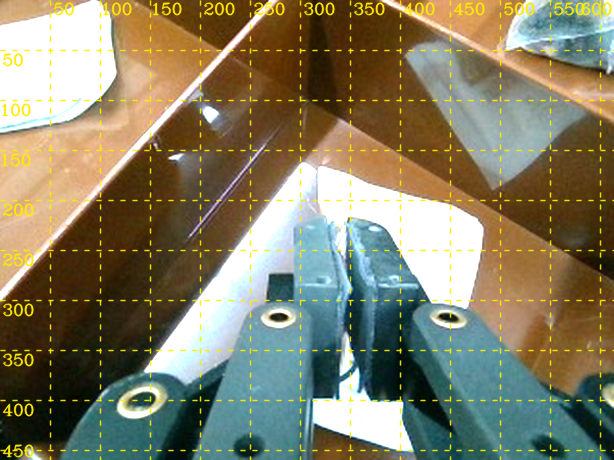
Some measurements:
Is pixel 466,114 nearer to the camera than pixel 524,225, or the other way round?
Pixel 466,114

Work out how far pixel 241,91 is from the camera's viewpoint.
0.097 metres

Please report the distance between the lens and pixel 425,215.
0.109 metres

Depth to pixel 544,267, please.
0.120 metres

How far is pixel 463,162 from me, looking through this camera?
0.115 metres

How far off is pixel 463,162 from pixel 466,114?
0.018 metres

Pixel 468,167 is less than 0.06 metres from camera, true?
No

